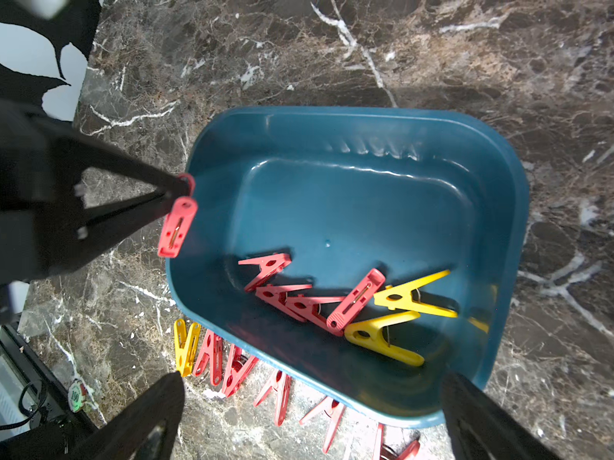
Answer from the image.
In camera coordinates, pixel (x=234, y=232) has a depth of 28 centimetres.
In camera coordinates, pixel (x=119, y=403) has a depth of 33 centimetres.
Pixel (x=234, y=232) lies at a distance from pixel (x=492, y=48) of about 27 centimetres.
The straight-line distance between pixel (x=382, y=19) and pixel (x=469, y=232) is 20 centimetres.
